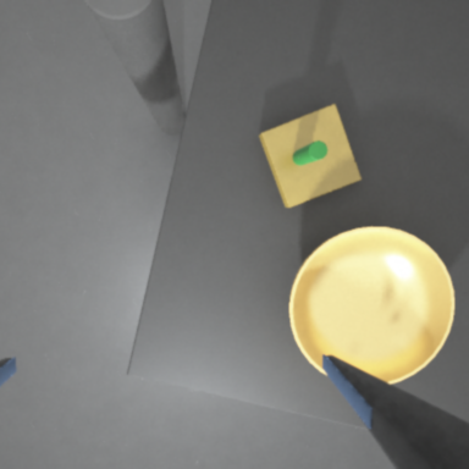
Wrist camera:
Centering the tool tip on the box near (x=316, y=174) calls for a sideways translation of 15 centimetres to the right.
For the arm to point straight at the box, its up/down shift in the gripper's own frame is 9 centimetres up.
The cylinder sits 29 centimetres from the gripper's fingertips.
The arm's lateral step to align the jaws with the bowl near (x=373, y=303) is 23 centimetres to the right.
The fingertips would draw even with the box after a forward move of 31 centimetres.
